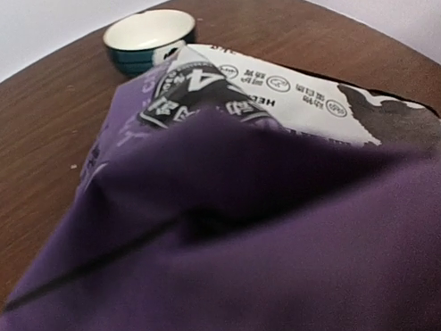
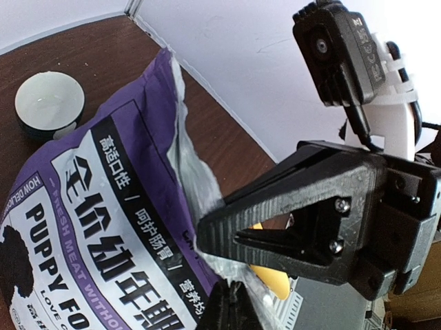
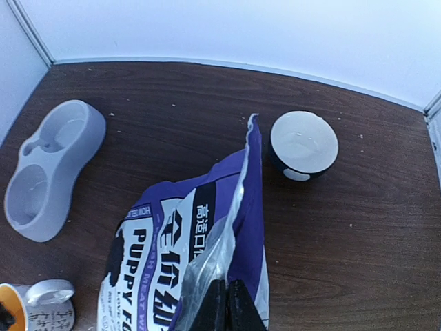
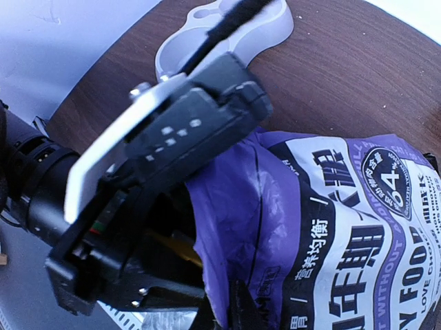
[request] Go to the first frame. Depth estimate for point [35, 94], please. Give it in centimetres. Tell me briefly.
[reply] 35.2 cm from the camera.
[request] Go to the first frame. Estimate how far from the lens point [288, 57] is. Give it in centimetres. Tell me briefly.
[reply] 38.2 cm or so.
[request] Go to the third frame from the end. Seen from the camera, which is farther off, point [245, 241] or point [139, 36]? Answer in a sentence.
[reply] I'd go with point [139, 36].
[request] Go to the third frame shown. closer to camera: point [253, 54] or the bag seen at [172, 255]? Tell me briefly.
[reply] Closer: the bag seen at [172, 255]
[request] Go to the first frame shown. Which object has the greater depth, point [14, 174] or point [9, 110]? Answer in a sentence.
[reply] Point [9, 110] is deeper.
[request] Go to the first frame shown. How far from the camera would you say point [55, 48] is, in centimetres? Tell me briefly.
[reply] 46.7 cm from the camera.
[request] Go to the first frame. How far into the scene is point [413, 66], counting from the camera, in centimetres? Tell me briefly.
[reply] Depth: 38.3 cm.
